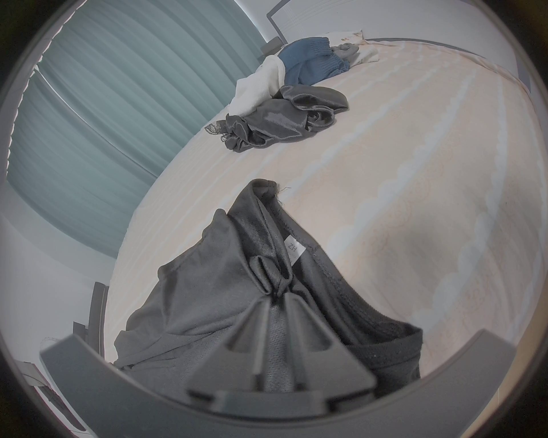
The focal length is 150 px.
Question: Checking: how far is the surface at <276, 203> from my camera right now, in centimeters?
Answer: 14.7 cm

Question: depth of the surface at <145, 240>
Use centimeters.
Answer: 37.9 cm

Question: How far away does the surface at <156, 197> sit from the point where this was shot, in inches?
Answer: 22.7 in

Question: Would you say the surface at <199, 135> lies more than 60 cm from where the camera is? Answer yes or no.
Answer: yes

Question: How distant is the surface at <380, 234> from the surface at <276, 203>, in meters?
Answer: 0.095 m

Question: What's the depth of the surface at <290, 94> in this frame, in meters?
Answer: 0.179 m

